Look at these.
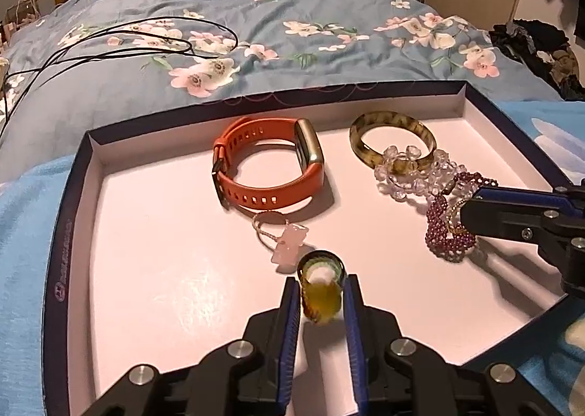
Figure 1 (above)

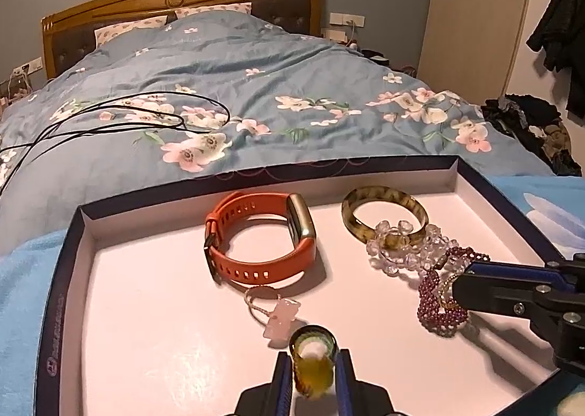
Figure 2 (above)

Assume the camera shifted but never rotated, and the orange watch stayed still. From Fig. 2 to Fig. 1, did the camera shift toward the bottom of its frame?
yes
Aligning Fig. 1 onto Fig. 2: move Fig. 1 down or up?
down
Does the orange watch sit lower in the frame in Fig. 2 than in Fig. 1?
yes
